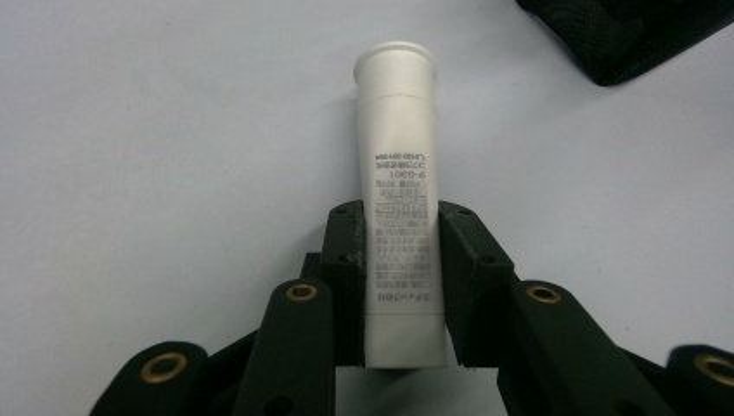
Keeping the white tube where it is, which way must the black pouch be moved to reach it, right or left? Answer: left
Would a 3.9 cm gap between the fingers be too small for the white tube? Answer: no
